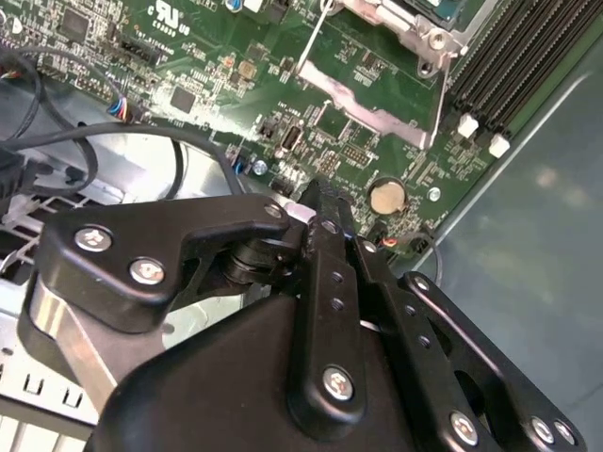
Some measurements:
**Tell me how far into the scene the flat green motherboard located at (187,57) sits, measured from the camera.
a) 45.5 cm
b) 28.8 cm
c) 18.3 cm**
c

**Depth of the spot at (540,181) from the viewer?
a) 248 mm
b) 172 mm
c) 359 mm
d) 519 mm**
b

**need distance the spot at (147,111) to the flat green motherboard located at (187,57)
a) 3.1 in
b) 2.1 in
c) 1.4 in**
c

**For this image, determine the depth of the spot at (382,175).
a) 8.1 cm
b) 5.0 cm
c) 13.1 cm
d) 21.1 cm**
d

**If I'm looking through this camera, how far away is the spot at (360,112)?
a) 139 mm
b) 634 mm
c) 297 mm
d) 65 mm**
a

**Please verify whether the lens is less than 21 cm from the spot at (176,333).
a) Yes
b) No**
a

